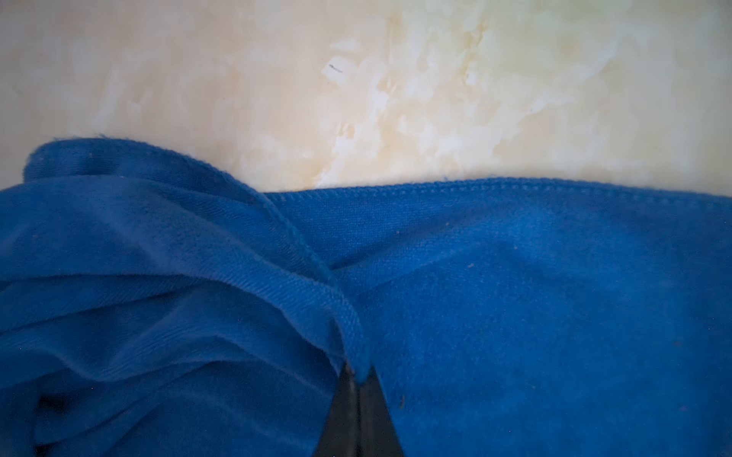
The scene depth at point [504, 363] is 10.6cm.
The distance from the camera to point [589, 259] is 10.4cm.
Point [423, 179] has a depth from the camera of 11.5cm.
Between point [320, 173] and point [504, 363], the distance is 11.0cm.
